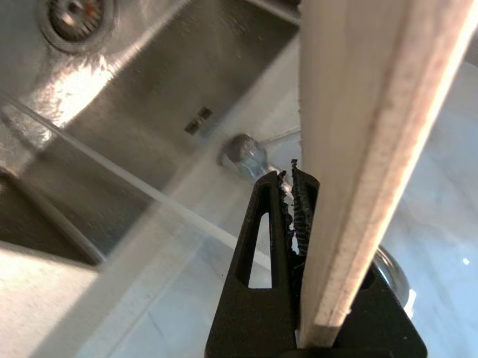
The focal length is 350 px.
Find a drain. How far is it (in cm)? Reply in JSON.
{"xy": [76, 20], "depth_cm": 47.9}
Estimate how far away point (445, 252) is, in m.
0.551
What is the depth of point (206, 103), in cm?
53.7
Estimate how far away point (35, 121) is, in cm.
50.1
